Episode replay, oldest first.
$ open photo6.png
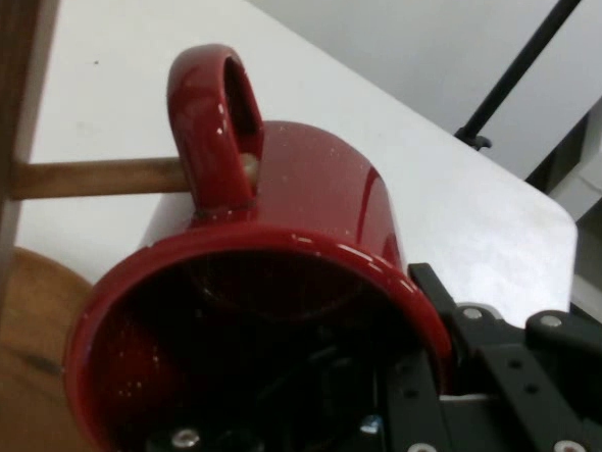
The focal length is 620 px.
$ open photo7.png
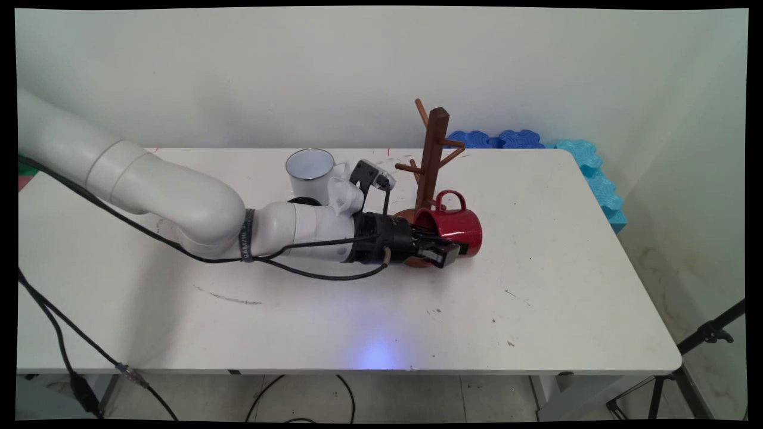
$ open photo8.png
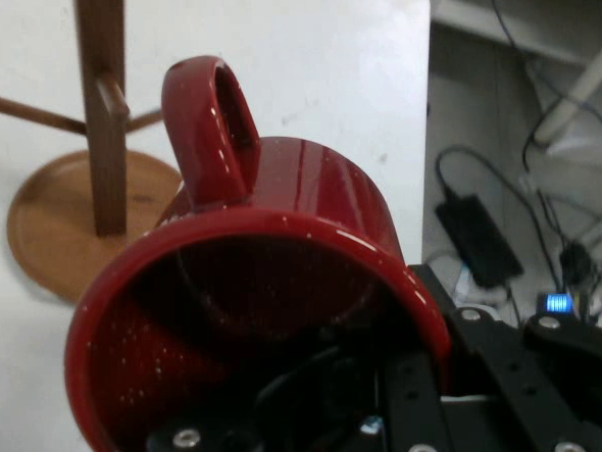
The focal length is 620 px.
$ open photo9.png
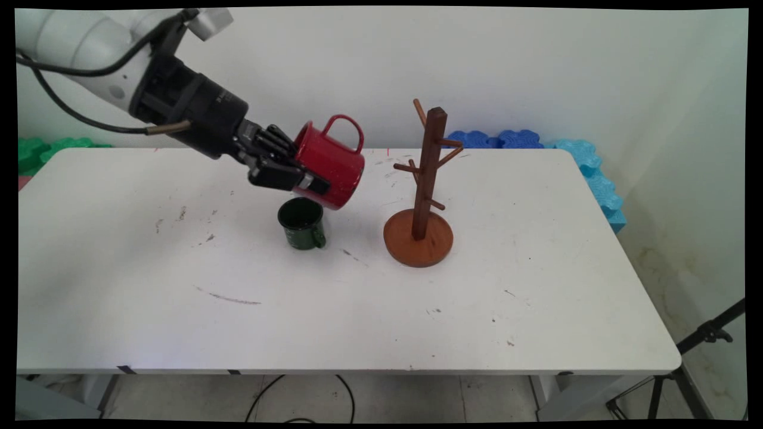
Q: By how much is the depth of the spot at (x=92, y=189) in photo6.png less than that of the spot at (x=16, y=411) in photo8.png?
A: 27.5 centimeters.
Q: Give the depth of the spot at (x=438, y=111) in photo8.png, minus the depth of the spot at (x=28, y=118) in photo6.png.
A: 127.7 centimeters.
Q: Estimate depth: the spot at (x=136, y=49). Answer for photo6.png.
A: Approx. 46.0 centimeters.
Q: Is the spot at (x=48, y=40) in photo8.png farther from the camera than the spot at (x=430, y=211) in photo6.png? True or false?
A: True.
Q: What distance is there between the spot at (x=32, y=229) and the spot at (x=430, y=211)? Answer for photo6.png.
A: Approx. 28.5 centimeters.
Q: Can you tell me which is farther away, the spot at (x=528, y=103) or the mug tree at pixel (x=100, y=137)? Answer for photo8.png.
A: The spot at (x=528, y=103).
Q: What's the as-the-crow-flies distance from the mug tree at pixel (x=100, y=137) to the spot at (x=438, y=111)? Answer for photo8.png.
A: Approx. 115.2 centimeters.
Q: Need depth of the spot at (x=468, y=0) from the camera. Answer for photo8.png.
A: Approx. 131.6 centimeters.
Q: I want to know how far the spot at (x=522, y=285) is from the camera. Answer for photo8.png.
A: Approx. 124.9 centimeters.
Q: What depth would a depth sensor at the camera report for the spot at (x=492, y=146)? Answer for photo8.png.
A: Approx. 141.2 centimeters.
